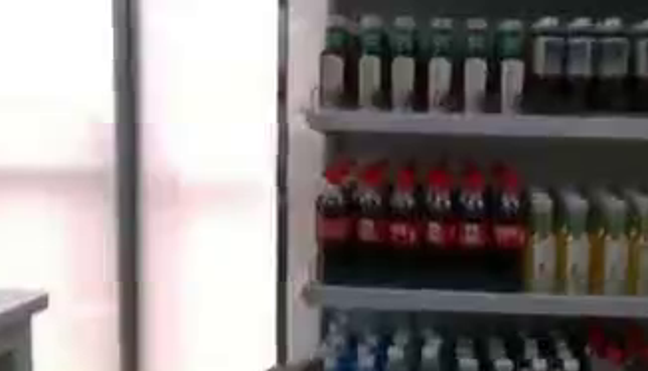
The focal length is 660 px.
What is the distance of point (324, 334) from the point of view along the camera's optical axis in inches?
62.09

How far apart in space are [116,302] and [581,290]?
4.750 ft

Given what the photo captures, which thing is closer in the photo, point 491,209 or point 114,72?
point 491,209

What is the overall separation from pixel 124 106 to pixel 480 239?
47.97 inches

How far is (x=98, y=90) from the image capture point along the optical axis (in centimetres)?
210.0

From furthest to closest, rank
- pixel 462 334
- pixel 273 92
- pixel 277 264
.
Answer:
1. pixel 273 92
2. pixel 462 334
3. pixel 277 264

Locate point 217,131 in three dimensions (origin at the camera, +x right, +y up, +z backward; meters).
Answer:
(-0.305, 0.157, -2.032)

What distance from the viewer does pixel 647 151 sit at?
5.121ft

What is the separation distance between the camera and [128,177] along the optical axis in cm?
206.9

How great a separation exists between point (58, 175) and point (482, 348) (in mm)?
1414

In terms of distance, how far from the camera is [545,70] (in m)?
1.286

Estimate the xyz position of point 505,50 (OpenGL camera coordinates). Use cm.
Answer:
(37.3, 27.6, -130.9)

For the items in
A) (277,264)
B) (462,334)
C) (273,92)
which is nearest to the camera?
(277,264)

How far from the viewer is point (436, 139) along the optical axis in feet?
5.304

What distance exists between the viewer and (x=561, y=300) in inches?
48.93

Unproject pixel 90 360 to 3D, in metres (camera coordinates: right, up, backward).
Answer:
(-0.723, -0.554, -2.174)

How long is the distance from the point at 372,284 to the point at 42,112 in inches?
51.61

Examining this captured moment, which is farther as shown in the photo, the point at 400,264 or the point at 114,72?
the point at 114,72

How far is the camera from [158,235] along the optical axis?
2.091 m

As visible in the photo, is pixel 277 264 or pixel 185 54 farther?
pixel 185 54

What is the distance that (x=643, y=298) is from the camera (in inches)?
48.20

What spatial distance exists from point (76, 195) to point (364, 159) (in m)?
0.984

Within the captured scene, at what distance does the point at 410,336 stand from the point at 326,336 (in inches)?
8.76
